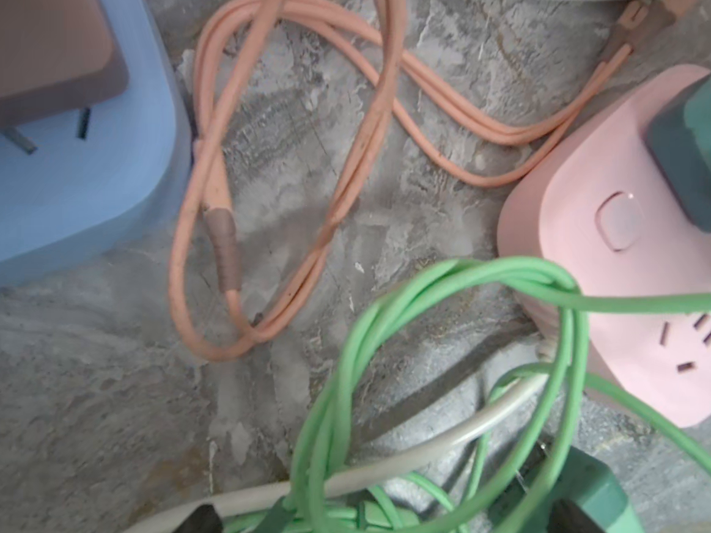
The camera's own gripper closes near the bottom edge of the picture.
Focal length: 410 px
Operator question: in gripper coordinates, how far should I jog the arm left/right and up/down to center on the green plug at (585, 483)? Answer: right 67 millimetres / down 27 millimetres
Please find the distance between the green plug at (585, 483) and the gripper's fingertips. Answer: about 78 millimetres
